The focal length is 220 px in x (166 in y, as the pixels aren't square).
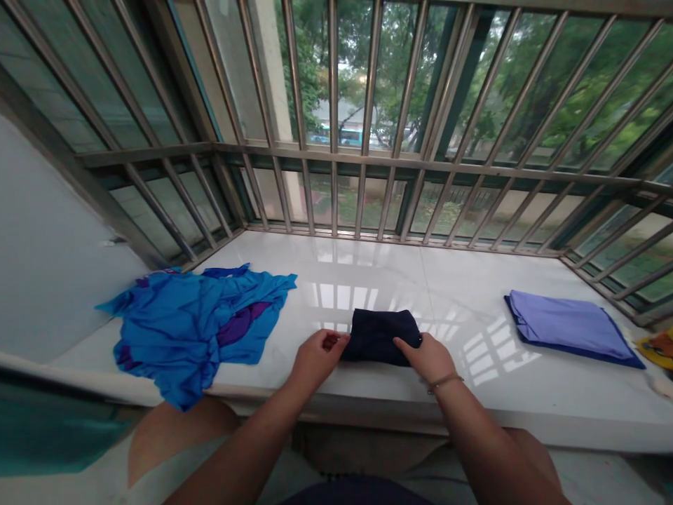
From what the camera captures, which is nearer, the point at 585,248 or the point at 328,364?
the point at 328,364

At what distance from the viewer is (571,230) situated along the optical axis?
76.1 cm

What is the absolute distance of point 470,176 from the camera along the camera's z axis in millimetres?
673

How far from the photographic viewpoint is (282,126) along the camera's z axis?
1.888 m

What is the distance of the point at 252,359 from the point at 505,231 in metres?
1.008

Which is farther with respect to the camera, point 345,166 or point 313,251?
point 313,251

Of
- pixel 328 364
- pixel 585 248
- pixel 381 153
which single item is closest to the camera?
pixel 328 364

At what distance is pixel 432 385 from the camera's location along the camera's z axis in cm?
36.7

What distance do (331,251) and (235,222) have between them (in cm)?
44.5

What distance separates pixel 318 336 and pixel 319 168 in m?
0.708

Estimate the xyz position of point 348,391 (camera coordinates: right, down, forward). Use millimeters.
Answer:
(28, 367, 453)

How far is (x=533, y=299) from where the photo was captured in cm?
59.2

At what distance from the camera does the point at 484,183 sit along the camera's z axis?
0.687m

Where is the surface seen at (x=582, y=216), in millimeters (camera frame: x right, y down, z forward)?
(970, -187, 707)

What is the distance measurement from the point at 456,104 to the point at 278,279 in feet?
2.843

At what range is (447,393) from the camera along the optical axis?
340 millimetres

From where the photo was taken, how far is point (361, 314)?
555 millimetres

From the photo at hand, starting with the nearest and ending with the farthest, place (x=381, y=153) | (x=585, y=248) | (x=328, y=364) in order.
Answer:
(x=328, y=364), (x=381, y=153), (x=585, y=248)

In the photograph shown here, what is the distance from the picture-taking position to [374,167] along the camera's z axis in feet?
2.437

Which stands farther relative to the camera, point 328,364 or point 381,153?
point 381,153

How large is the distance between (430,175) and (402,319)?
0.619 m

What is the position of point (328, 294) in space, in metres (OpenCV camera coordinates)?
(-0.045, 0.356, 1.464)

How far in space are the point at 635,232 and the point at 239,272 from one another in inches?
54.40
